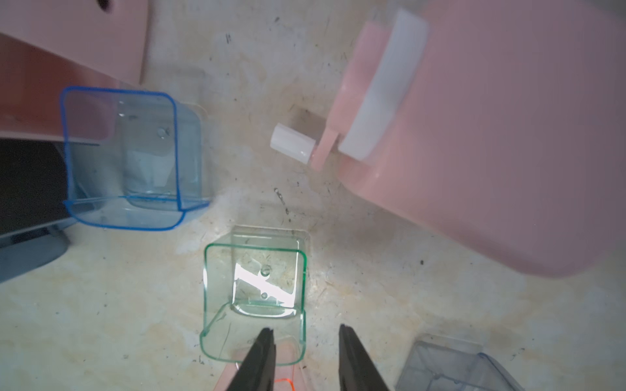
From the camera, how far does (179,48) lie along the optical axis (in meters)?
0.110

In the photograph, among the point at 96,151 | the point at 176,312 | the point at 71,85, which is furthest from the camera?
the point at 176,312

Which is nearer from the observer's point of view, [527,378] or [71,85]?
[71,85]

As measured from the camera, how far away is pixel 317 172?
123mm

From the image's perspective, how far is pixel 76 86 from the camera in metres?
0.091

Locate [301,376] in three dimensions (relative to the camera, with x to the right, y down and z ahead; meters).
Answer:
(-0.005, 0.111, 0.155)

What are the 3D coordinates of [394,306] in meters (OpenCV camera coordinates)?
(0.056, 0.059, 0.142)

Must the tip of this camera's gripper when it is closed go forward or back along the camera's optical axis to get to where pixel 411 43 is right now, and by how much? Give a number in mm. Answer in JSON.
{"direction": "back", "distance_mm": 44}

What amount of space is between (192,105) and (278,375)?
0.557 ft

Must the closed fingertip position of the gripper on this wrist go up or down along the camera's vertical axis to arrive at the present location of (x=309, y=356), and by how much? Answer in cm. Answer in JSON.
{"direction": "down", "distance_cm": 4.5}

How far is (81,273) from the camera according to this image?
0.455 feet

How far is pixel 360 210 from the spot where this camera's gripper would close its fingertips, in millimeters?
66

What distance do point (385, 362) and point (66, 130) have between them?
211 millimetres

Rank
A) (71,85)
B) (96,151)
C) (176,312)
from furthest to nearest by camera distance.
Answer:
(176,312) > (96,151) > (71,85)

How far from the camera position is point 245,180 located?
12.5 centimetres

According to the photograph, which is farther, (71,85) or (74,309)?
(74,309)

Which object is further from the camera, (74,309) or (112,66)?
(74,309)

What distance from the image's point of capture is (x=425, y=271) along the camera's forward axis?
137 mm

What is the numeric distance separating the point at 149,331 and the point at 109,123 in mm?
124

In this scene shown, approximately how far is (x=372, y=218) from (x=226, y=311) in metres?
0.108

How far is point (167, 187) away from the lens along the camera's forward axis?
12.5cm

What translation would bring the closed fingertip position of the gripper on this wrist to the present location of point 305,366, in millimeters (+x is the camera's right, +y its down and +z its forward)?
(-3, 52, 58)

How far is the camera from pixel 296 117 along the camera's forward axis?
117 millimetres

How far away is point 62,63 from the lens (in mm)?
83

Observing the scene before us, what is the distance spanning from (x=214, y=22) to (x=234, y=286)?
135 mm

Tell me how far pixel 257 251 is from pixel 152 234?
0.064 metres

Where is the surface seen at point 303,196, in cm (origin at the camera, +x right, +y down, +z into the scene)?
(-0.3, -0.6, 12.7)
